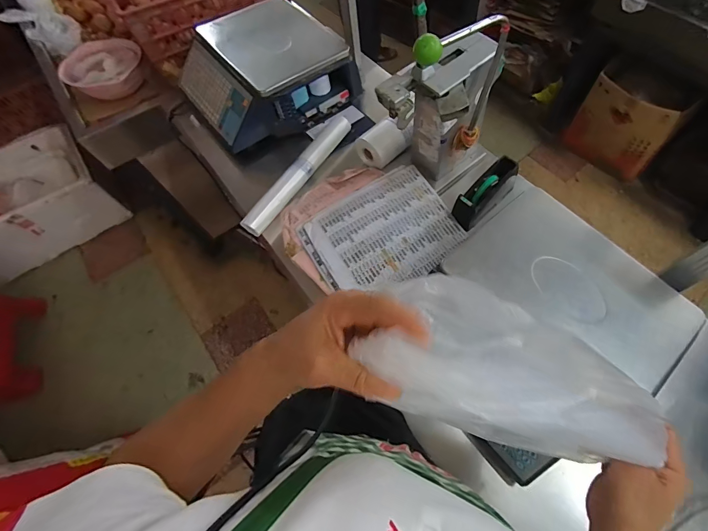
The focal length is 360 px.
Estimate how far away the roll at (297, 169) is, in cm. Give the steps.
Endpoints: (346, 118), (247, 231)
Real span ≈ 35.1 cm
Apparent span = √((346 − 247)² + (231 − 118)²) = 150 px
Depth = focal length × real span / apparent span = 360 × 35.1 / 150 = 84.2 cm
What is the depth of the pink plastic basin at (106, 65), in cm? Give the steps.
Endpoints: (57, 74), (143, 75)
Real span ≈ 26.5 cm
Apparent span = √((143 − 57)² + (75 − 74)²) = 86 px
Depth = focal length × real span / apparent span = 360 × 26.5 / 86 = 110.9 cm
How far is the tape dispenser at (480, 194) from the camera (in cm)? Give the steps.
Endpoints: (516, 161), (456, 221)
Real span ≈ 18.8 cm
Apparent span = √((516 − 456)² + (221 − 161)²) = 85 px
Depth = focal length × real span / apparent span = 360 × 18.8 / 85 = 79.6 cm
